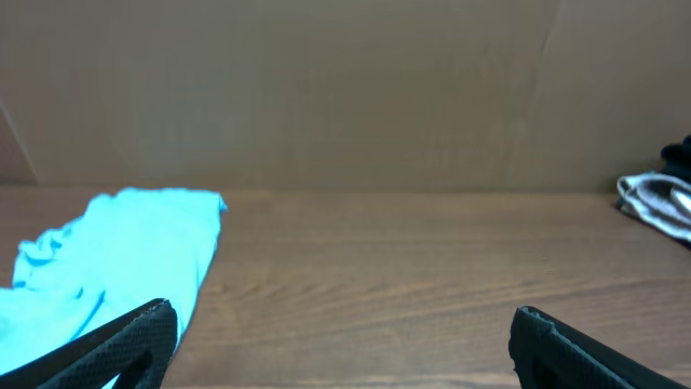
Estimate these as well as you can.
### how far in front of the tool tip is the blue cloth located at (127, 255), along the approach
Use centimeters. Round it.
26 centimetres forward.

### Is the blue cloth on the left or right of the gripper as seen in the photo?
Going by the photo, left.

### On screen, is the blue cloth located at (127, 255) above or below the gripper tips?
The blue cloth located at (127, 255) appears above the gripper tips in the frame.

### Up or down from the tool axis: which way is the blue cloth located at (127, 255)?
Go down.

